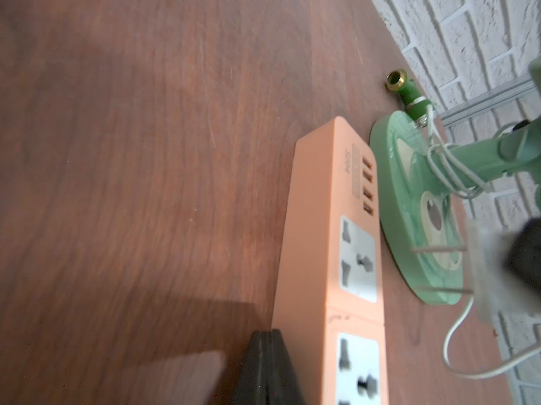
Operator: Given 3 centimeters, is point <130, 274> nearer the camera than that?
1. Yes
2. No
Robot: 2
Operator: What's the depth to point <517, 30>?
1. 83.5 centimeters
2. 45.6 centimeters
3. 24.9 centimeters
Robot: 2
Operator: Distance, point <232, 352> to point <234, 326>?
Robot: 0.8 centimeters
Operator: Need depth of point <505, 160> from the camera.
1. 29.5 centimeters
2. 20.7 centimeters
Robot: 2
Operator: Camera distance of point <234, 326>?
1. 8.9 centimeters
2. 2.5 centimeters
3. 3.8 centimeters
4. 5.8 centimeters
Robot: 1
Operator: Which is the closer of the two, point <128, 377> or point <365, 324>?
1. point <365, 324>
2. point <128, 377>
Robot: 2
